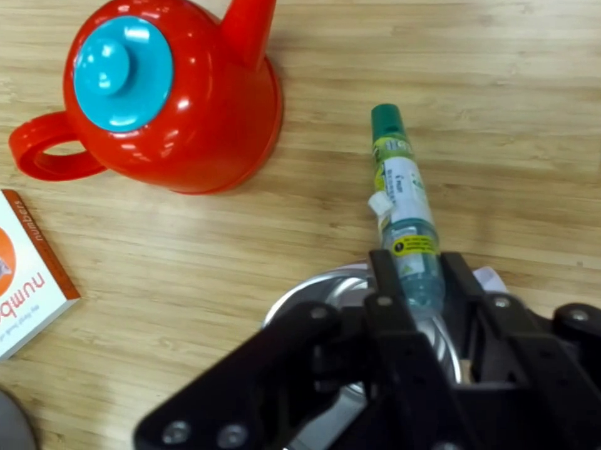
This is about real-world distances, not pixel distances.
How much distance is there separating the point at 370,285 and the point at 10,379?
340 millimetres

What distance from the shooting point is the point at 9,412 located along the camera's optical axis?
35.2cm

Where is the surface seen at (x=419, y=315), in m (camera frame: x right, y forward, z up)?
(0.039, 0.147, -0.029)

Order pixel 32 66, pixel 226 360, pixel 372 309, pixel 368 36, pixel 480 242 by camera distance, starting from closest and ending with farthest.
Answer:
pixel 226 360 < pixel 372 309 < pixel 480 242 < pixel 368 36 < pixel 32 66

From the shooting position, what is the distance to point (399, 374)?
0.089 m

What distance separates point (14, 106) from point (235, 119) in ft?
0.717

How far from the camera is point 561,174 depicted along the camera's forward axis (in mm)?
245

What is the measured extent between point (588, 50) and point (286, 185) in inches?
7.47

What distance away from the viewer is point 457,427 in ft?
0.236

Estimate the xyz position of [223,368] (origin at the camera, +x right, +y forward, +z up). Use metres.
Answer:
(-0.016, 0.100, -0.031)

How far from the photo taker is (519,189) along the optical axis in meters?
0.252

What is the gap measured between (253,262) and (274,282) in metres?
0.019

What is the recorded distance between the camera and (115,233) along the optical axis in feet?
1.112

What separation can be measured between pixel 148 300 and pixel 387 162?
8.29 inches

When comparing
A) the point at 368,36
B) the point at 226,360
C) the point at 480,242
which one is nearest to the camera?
the point at 226,360

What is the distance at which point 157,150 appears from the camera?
0.239 metres

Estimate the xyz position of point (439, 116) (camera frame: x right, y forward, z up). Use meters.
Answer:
(0.083, 0.267, 0.064)

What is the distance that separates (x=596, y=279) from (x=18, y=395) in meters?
0.408

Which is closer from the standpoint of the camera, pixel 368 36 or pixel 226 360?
pixel 226 360

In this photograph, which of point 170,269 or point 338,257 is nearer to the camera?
point 338,257

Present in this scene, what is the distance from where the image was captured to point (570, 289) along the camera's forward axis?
0.795 feet

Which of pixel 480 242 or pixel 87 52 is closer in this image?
pixel 87 52

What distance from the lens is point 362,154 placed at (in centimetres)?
28.2
